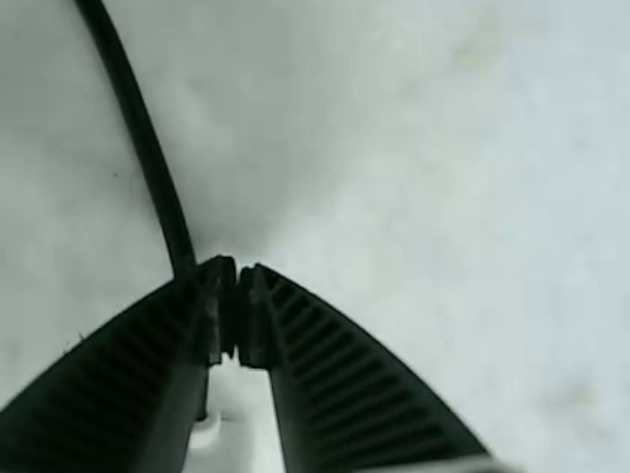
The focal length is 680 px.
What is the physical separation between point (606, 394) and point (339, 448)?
0.095 m

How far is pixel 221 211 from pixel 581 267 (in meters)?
0.073

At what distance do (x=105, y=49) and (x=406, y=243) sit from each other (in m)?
0.070

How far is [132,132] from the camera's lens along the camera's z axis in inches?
4.85

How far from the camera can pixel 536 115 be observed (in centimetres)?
12.4

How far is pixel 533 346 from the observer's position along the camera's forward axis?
6.08 inches

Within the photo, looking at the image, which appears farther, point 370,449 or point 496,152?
point 496,152

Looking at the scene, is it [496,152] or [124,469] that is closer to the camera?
[124,469]

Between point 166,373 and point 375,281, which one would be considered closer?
point 166,373

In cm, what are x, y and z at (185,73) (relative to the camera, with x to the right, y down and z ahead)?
(-2.3, -3.0, 12.0)

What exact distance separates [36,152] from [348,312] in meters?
0.073

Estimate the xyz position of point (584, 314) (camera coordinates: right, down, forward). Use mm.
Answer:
(56, 16, 149)

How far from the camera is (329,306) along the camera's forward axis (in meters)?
0.115

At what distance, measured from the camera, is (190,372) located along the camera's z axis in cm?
11.2

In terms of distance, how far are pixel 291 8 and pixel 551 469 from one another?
0.420 ft

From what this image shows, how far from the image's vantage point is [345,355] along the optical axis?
10.5 centimetres

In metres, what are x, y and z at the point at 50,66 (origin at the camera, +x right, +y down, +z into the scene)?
(-0.048, -0.031, 0.118)

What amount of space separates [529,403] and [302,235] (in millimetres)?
68

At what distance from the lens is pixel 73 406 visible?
0.095m

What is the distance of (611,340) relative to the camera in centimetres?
15.3

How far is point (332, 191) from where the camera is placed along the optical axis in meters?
0.134
